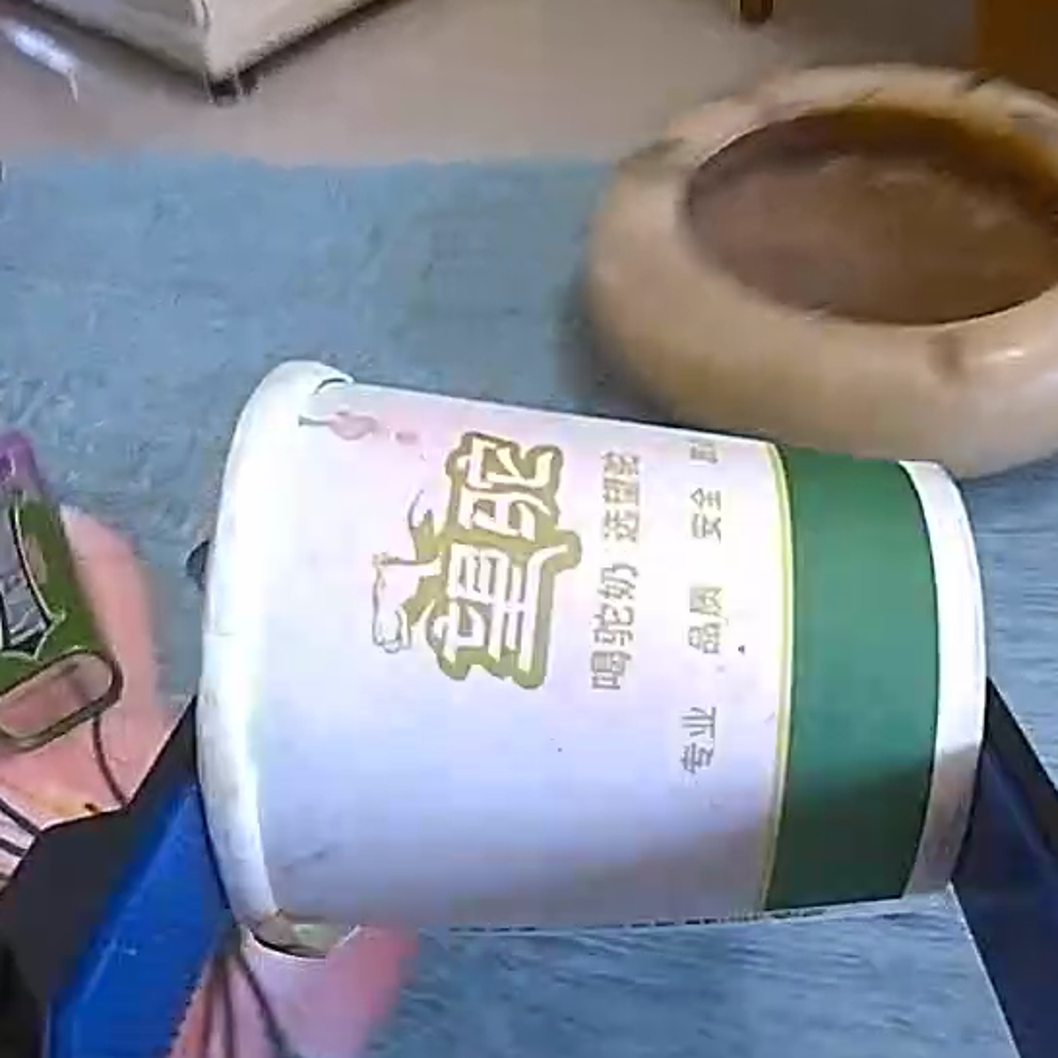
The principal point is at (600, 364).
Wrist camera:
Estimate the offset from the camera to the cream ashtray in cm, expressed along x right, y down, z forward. [7.2, -3.1, 27.8]
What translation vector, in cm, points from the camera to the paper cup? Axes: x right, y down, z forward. [0.0, 2.2, 9.4]
